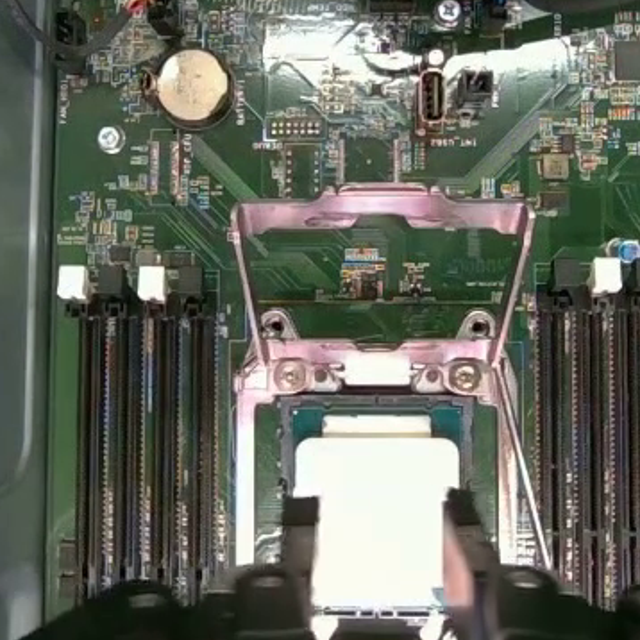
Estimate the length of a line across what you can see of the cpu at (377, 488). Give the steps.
Actual size: about 5.1 cm
Edges: (377, 415), (377, 612)
Apparent size = 612 - 415 = 197 px
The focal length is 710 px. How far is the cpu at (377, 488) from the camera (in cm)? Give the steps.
Distance = focal length * actual size / apparent size = 710 * 5.1 / 197 = 18.4 cm
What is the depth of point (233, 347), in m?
0.194
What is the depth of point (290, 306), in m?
0.195
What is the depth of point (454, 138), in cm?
19.7
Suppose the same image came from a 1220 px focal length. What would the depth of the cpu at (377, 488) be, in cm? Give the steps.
Distance = focal length * actual size / apparent size = 1220 * 5.1 / 197 = 31.6 cm
